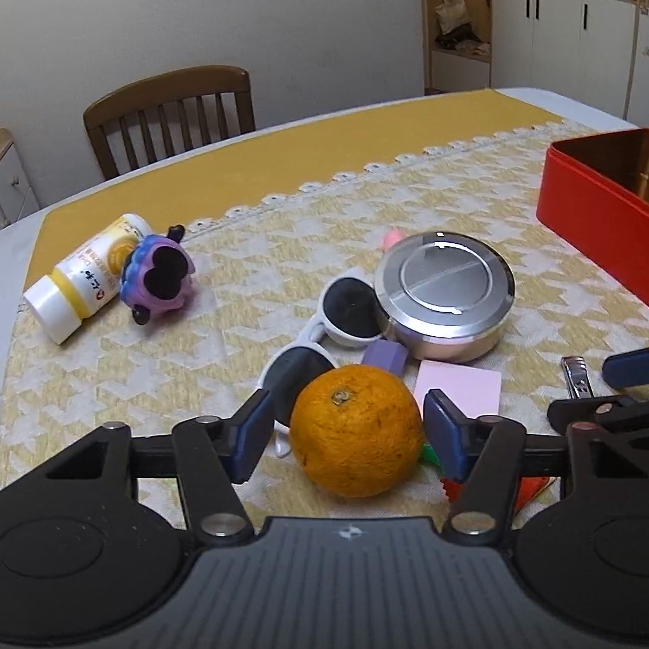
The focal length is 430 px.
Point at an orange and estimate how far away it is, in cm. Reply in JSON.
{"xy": [354, 421], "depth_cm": 14.6}
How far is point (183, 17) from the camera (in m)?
0.87
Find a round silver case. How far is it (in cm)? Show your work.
Position in the image: (443, 288)
Edge pixels: (375, 289), (512, 303)
Span in the image = √((512 - 375)² + (303 - 289)²) = 138 px
Physical span ≈ 7.2 cm
Distance from the camera = focal length · physical span / span in the image = 430 · 7.2 / 138 = 22.4 cm
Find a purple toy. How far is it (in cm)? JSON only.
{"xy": [158, 270], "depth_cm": 23.8}
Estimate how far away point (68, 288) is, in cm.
24.1
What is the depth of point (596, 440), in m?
0.08
